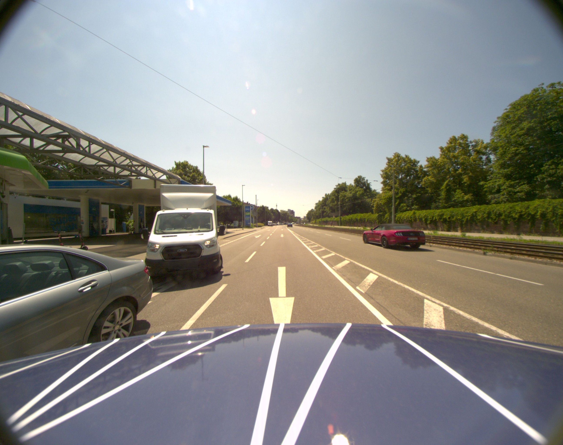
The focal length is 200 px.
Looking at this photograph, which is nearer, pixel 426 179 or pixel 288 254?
pixel 288 254

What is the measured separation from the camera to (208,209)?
797cm

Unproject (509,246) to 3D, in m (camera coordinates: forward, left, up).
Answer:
(11.81, -13.58, -1.32)

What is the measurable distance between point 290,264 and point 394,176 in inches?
1408

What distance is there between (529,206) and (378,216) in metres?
25.2

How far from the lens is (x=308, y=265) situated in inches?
301

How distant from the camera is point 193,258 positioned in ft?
17.3

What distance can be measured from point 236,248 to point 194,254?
891 cm

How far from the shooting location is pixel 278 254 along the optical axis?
33.9 ft

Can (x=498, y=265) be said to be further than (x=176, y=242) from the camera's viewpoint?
Yes

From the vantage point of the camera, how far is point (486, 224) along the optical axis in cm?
2043

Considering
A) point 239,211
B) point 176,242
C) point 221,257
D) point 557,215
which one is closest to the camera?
point 176,242

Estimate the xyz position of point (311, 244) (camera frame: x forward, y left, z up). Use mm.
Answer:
(14424, -2087, -1446)

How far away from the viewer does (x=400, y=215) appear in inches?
1350

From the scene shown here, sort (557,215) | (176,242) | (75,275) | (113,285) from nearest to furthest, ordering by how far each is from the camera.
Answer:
(75,275) → (113,285) → (176,242) → (557,215)

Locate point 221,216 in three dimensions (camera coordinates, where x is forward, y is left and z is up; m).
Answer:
(64.04, 19.88, 2.59)

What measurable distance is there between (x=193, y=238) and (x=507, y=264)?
36.8ft

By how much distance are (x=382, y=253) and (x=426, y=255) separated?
6.00 ft

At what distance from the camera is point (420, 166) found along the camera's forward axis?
36.9 metres

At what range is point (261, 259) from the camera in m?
9.29

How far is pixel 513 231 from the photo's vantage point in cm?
1822

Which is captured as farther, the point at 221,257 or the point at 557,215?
the point at 557,215

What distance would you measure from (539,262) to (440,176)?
30.5 metres
